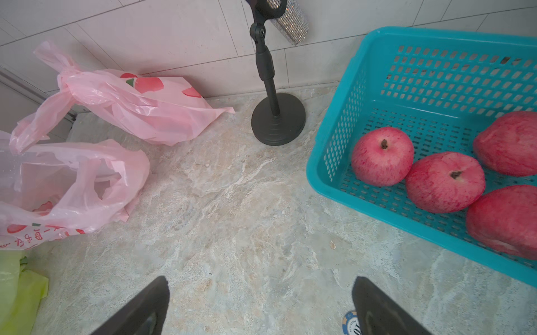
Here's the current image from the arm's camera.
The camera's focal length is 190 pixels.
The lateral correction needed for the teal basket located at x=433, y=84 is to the right.
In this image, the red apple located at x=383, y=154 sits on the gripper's right.
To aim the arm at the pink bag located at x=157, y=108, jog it 19 centimeters to the left and 4 centimeters up.
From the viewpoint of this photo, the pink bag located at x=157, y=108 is 34 centimeters away.
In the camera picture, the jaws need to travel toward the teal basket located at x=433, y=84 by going up.
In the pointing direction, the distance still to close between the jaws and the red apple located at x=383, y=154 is 18 centimeters.
